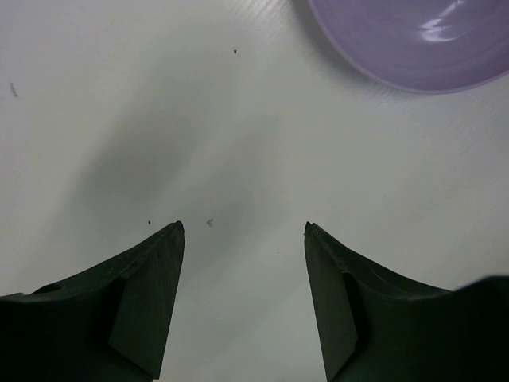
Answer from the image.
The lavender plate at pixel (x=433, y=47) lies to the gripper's right.
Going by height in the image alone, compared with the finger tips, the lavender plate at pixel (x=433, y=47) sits higher.
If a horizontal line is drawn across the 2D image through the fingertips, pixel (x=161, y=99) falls above it.
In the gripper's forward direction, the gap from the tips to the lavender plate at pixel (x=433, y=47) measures 128mm.
